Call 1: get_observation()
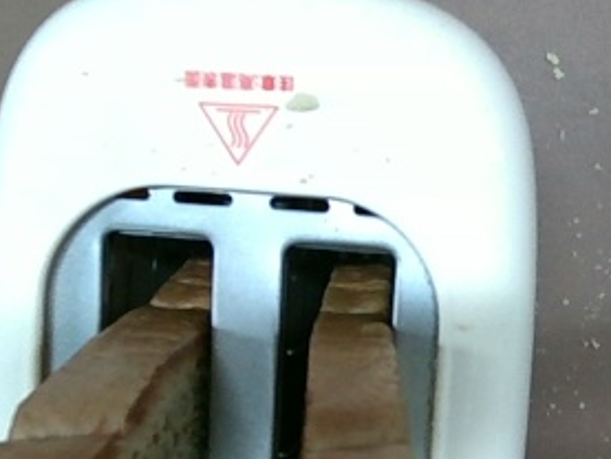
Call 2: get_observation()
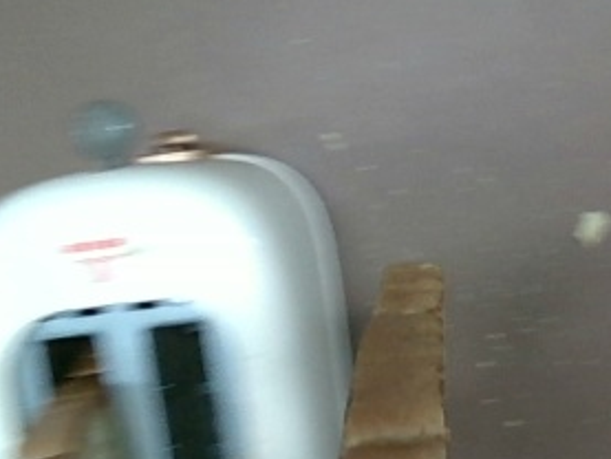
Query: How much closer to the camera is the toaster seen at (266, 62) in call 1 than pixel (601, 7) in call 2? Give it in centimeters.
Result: 27.2
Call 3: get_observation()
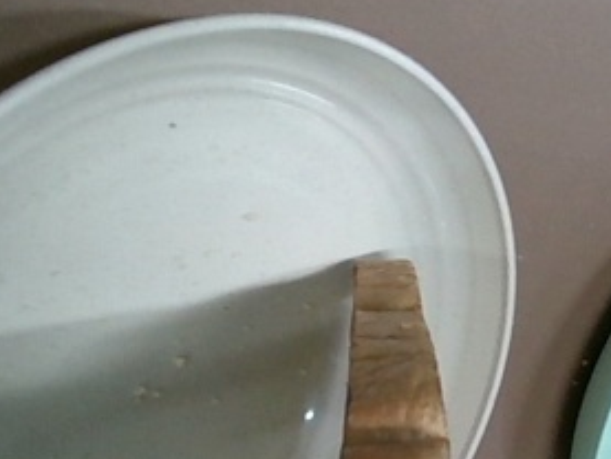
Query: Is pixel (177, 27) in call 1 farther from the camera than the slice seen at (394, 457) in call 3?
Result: Yes
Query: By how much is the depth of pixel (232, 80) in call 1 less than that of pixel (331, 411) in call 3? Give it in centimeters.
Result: 6.8
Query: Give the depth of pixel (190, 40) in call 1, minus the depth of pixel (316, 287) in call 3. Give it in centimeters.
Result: -4.8
